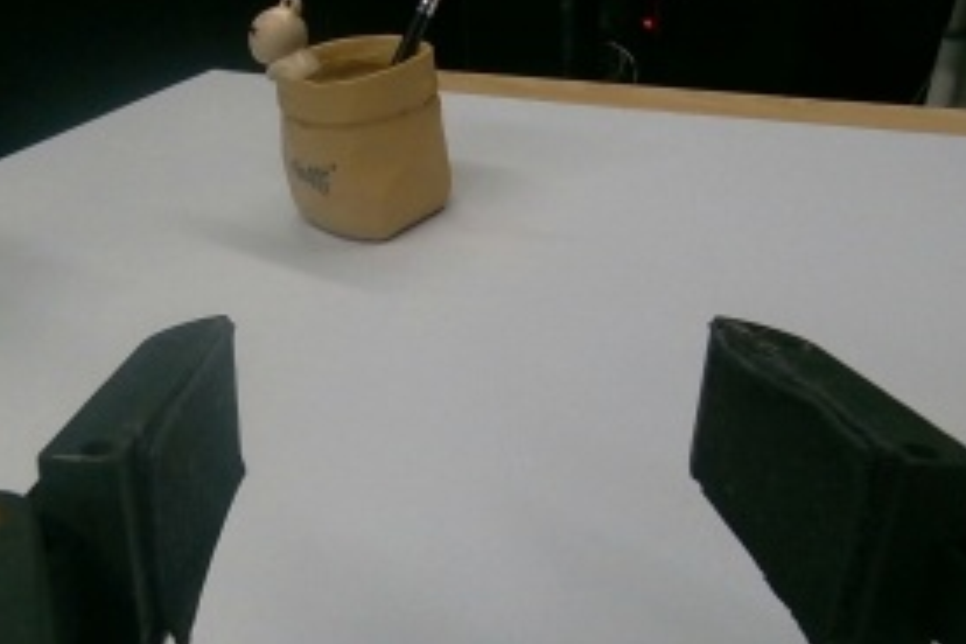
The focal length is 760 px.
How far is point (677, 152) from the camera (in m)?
0.389
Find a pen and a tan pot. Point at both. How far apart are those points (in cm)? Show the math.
Pen: pixel (414, 33), depth ≈ 34.4 cm
Tan pot: pixel (362, 117), depth ≈ 32.3 cm
Offset across the image ≈ 5.0 cm
Depth offset = 34.4 - 32.3 = 2.1 cm
Distance = sqrt(offset across the image^2 + depth offset^2) = sqrt(5.0^2 + 2.1^2) = 5.4 cm
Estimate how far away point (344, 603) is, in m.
0.194
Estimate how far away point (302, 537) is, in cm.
21.5
